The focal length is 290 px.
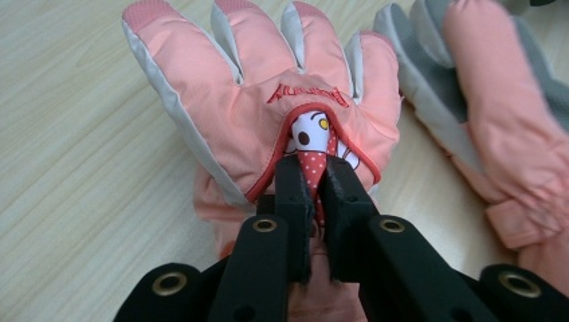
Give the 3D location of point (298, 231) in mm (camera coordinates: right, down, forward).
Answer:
(4, 19, 79)

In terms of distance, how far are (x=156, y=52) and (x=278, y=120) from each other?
54 mm

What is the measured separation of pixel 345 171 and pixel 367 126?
46mm

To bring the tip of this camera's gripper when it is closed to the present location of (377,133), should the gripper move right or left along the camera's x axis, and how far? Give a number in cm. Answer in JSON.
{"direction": "right", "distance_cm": 3.4}

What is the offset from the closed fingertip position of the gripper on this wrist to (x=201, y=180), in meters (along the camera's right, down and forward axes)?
(-0.049, 0.002, 0.026)

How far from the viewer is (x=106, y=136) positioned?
0.18 metres

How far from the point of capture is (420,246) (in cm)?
6.4

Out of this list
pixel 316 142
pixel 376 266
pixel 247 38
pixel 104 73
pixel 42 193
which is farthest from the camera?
pixel 104 73

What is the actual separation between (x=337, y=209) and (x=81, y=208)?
148 millimetres

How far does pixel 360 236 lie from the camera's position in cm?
7.7

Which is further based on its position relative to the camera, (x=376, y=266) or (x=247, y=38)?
(x=247, y=38)

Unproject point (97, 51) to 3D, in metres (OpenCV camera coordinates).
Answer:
(-0.135, -0.079, 0.208)

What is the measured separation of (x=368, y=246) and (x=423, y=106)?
13.4 centimetres

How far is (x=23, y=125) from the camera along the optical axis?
0.18 m

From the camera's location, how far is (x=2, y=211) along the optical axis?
0.509ft

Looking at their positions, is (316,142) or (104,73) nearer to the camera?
(316,142)

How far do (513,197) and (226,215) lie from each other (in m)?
0.14

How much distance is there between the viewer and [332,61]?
0.15 meters

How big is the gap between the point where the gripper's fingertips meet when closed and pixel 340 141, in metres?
0.02

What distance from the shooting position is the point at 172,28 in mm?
118

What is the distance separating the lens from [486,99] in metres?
0.14

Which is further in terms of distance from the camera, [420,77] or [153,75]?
[420,77]

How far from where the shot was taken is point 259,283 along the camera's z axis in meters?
0.05

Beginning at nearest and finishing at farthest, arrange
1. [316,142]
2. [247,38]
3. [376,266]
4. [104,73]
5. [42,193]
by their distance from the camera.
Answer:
[376,266], [316,142], [247,38], [42,193], [104,73]

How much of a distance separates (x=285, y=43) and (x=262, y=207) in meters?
0.09

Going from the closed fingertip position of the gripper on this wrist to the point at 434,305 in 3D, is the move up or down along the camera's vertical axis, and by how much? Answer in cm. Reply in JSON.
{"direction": "down", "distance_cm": 1.7}

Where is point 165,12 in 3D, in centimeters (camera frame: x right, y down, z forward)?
(-5.1, -6.3, 12.3)
